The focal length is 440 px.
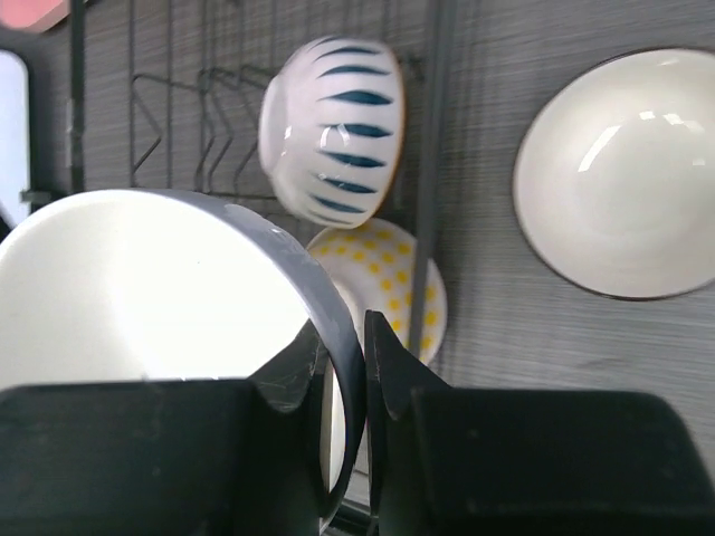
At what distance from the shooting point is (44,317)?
138mm

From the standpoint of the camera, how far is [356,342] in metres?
0.12

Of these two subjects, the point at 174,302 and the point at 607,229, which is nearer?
the point at 174,302

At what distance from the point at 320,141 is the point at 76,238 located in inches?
4.82

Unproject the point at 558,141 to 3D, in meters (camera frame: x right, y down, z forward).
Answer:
(0.099, -0.063, 0.217)

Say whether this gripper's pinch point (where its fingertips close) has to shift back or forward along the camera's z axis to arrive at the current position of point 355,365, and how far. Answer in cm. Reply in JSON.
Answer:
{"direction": "back", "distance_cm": 3.4}

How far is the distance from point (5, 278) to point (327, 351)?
0.314 feet

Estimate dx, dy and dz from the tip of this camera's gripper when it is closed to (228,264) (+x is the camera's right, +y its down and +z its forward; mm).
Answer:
(-45, -19, 11)

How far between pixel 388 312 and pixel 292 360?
163mm

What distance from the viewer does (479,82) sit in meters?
0.28

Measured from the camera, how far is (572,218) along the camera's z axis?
0.23 meters

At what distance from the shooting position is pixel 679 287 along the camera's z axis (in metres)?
0.18

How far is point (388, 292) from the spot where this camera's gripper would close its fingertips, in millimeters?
111

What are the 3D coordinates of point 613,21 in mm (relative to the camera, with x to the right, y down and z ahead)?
(144, -139, 245)

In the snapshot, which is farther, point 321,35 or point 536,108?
point 321,35

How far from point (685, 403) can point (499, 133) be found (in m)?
0.19

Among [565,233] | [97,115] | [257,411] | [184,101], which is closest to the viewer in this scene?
[257,411]

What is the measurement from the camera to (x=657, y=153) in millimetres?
217

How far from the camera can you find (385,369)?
92 mm

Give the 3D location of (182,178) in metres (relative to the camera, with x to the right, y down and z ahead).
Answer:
(-0.167, -0.085, 0.412)

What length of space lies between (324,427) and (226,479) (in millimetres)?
56

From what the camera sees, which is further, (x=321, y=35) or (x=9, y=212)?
(x=9, y=212)

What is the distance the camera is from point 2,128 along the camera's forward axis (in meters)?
0.47

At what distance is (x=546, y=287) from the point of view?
0.910 ft

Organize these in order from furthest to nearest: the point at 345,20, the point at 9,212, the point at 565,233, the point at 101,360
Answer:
the point at 9,212
the point at 345,20
the point at 565,233
the point at 101,360

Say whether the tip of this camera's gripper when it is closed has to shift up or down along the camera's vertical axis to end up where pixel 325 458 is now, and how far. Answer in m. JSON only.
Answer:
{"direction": "down", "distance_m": 0.022}

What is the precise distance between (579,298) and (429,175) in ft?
0.41
